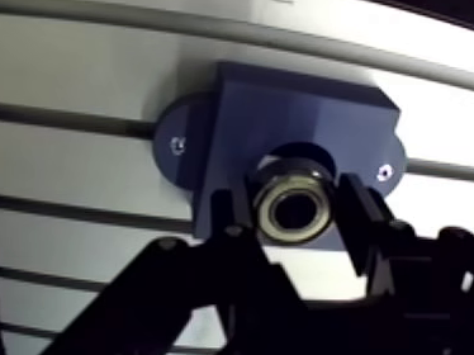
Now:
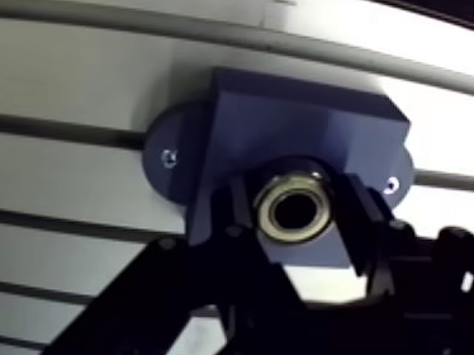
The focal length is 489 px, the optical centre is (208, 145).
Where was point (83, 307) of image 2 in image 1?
[91, 298]
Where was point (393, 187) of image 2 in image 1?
[386, 174]
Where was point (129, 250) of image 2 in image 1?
[139, 239]
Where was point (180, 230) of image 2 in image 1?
[188, 217]
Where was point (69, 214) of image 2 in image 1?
[82, 202]
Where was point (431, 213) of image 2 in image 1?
[425, 202]
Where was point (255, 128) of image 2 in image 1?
[256, 115]
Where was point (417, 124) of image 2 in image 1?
[407, 113]
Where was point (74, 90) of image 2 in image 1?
[89, 83]
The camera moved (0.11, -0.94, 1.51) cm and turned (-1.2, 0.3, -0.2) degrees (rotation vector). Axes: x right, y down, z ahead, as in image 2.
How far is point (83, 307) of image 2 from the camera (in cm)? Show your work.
In image 1: (91, 298)
Lens distortion: too large to triangulate
Depth by eye ≈ 24.7 cm
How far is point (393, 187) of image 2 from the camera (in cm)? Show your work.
In image 1: (386, 174)
Lens distortion: too large to triangulate
Depth by eye ≈ 20.6 cm
